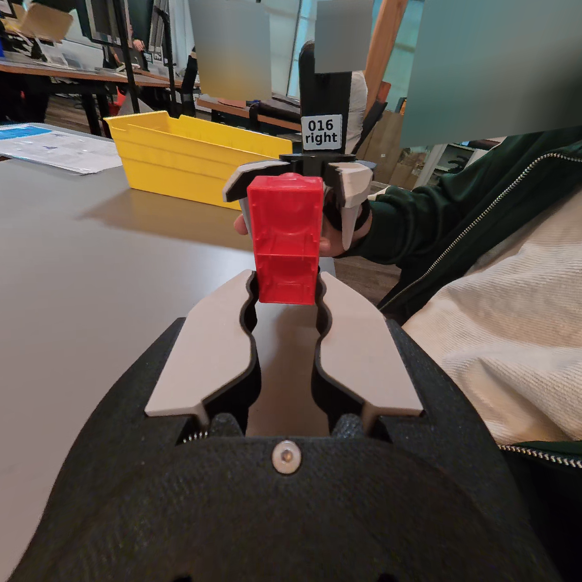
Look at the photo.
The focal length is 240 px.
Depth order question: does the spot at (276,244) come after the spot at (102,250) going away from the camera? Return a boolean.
False
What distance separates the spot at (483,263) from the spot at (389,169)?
446.9cm
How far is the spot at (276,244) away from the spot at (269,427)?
13.5cm
